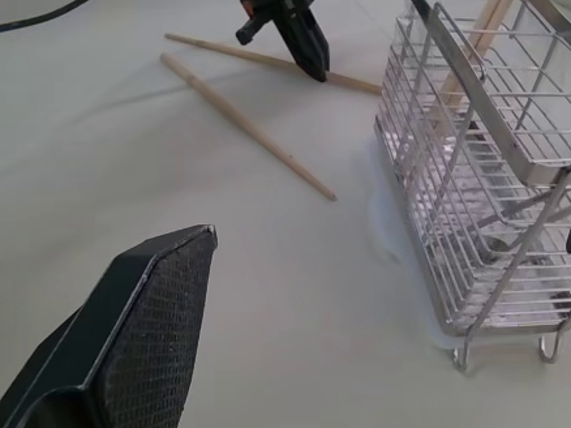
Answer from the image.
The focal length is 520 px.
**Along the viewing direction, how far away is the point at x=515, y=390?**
0.277 m

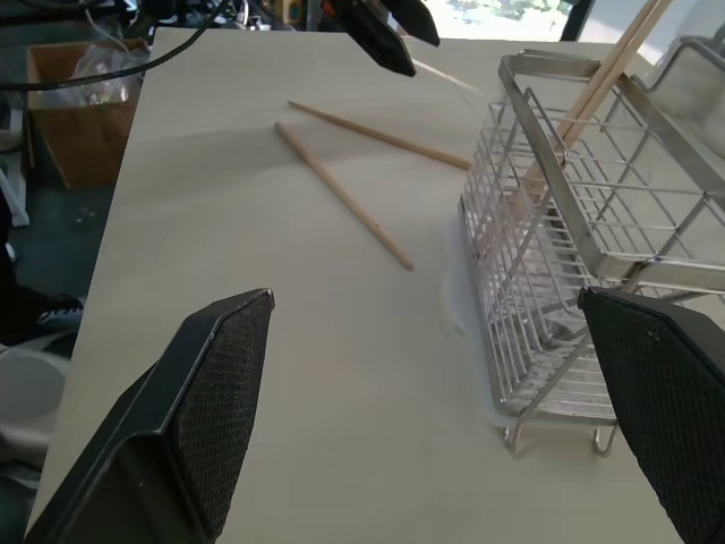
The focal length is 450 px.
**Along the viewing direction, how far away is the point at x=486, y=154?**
0.343 m

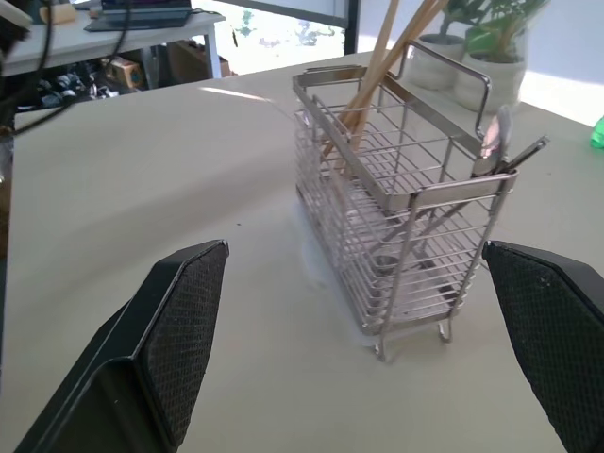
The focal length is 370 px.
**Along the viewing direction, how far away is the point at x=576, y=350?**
0.066 m

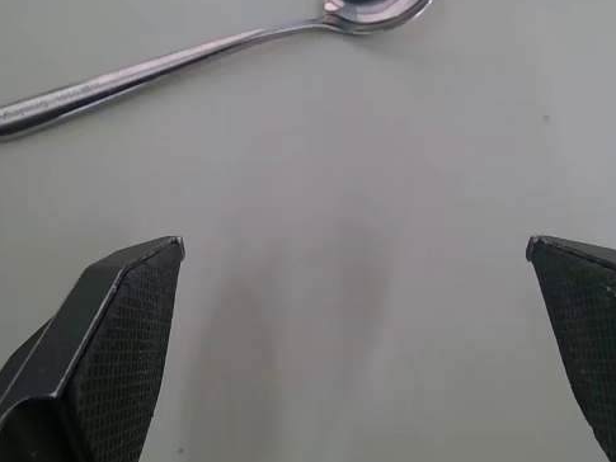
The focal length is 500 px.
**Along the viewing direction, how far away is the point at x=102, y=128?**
0.148 m

